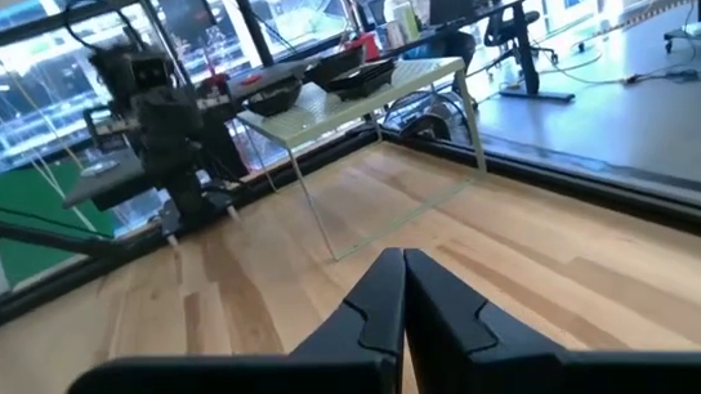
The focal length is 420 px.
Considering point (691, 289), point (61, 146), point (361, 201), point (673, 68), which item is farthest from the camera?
point (61, 146)

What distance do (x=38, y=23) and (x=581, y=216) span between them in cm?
398.3

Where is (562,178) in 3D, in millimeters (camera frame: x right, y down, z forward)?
(220, -19, 423)

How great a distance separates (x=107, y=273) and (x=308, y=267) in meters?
0.405

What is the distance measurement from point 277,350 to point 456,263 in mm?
183

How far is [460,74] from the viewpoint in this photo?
1.580 feet

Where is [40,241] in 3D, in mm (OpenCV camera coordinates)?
(-466, 67, 644)

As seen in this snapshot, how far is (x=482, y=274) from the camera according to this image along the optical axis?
368 millimetres

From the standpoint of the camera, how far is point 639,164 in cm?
195.8

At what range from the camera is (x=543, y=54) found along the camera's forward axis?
12.599 feet

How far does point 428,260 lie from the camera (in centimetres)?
9.6

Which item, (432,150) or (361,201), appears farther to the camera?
(432,150)

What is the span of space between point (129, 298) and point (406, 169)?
431 millimetres

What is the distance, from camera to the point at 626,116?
2416 mm

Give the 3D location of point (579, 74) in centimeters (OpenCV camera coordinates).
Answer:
(186.3, -100.1, 330.3)

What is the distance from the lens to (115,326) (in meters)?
0.524

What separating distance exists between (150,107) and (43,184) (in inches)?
117.62

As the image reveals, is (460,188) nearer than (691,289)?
No

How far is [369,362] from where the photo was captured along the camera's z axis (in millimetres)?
35

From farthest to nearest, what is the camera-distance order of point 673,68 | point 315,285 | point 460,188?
point 673,68 → point 460,188 → point 315,285

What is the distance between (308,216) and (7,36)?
3684mm

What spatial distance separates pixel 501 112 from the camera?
126.04 inches

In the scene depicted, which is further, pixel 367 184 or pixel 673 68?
pixel 673 68
